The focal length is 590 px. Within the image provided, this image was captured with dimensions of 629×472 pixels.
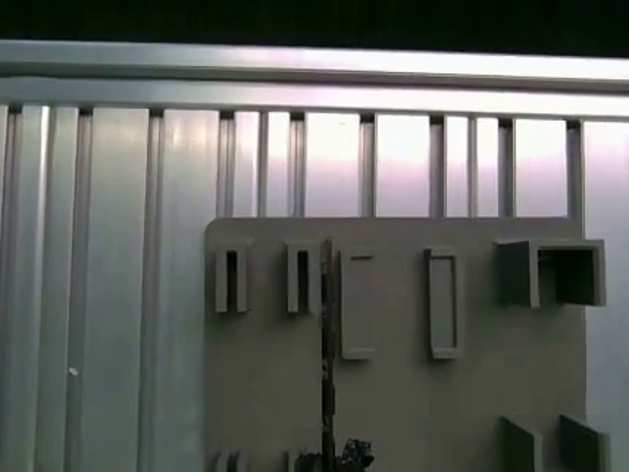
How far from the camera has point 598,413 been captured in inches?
12.99

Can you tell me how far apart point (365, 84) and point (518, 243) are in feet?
0.397

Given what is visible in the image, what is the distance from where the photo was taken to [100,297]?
31.3 centimetres

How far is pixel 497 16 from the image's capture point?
115.9 centimetres

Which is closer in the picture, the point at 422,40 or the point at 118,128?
the point at 118,128

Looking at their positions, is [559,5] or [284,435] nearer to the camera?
[284,435]

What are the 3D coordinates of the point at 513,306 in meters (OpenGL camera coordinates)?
(0.108, -0.039, -0.322)

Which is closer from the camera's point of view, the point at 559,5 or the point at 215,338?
the point at 215,338

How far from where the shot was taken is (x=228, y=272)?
0.971 feet

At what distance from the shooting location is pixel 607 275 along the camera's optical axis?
0.334 metres

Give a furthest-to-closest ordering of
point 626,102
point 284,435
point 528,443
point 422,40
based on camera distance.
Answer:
point 422,40 → point 626,102 → point 284,435 → point 528,443

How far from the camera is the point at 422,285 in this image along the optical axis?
318 mm

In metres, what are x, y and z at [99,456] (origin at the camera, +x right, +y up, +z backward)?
(-0.116, -0.119, -0.309)

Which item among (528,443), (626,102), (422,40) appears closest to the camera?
(528,443)

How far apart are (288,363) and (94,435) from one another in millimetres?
112

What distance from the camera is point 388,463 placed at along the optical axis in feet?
1.030

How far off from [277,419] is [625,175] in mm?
240

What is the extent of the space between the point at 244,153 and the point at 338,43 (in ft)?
2.887

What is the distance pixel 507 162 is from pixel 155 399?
237 millimetres

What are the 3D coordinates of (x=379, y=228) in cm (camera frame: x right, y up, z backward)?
(3.5, 0.4, -31.9)

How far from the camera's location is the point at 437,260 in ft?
1.021

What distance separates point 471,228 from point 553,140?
72 millimetres

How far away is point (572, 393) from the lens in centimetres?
32.2
